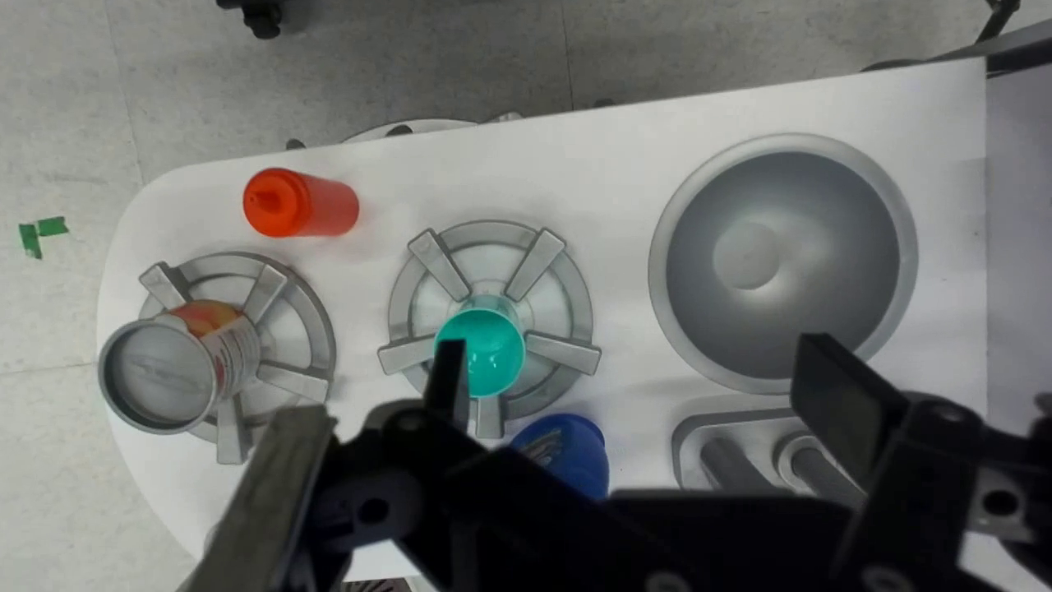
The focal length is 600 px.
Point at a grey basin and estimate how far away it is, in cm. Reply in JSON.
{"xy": [783, 249], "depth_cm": 40.7}
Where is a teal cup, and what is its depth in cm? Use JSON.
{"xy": [483, 323], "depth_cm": 35.1}
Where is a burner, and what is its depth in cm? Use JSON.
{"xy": [491, 256], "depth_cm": 38.2}
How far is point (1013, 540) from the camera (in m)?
0.115
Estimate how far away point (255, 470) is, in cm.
10.0
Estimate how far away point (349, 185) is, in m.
0.385
